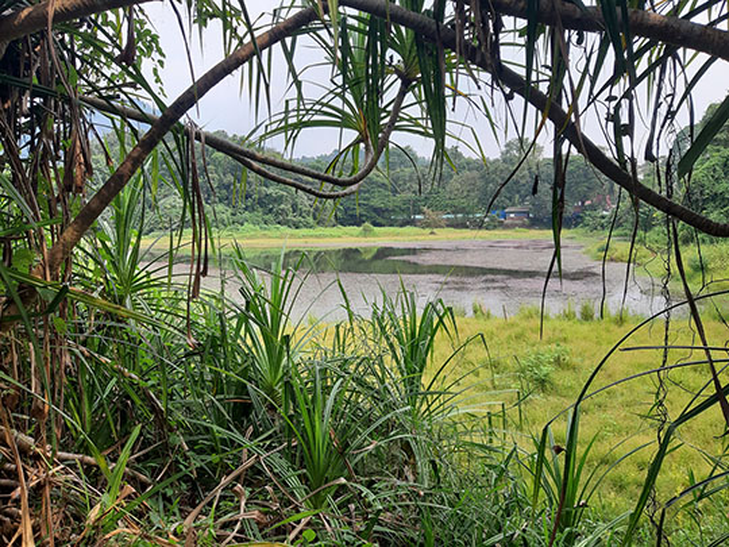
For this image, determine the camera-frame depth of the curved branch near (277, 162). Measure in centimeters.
about 288 cm

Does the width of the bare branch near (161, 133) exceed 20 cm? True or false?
false

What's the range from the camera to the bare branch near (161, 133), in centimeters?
about 239 cm

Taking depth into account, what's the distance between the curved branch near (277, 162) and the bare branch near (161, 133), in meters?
about 0.66 m

